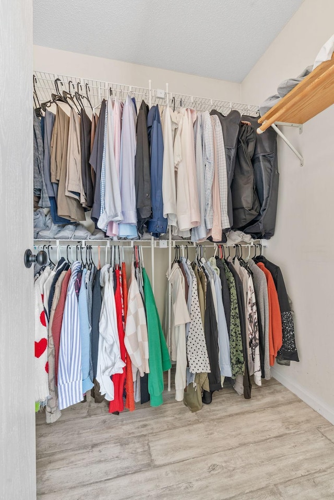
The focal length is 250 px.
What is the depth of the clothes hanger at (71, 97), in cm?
162.9
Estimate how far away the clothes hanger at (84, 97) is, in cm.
163.5
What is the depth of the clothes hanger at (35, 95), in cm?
170.1
